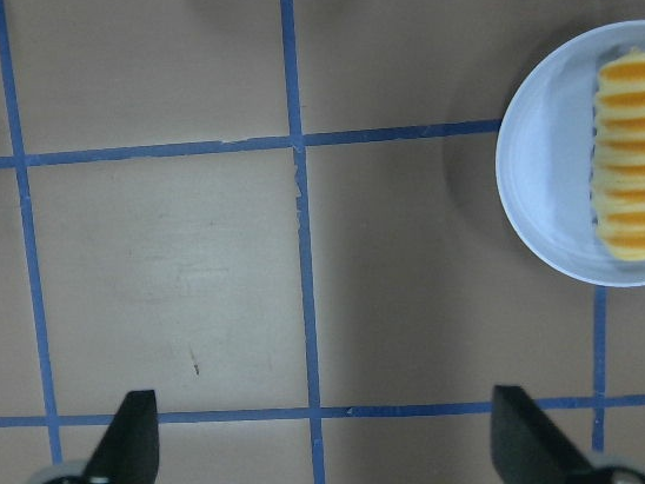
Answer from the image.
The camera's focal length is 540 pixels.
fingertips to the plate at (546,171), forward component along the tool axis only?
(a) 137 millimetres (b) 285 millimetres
b
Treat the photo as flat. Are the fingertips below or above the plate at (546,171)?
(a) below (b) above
a
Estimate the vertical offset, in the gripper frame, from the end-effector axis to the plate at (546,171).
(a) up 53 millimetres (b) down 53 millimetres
a
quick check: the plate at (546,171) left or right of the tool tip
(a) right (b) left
a
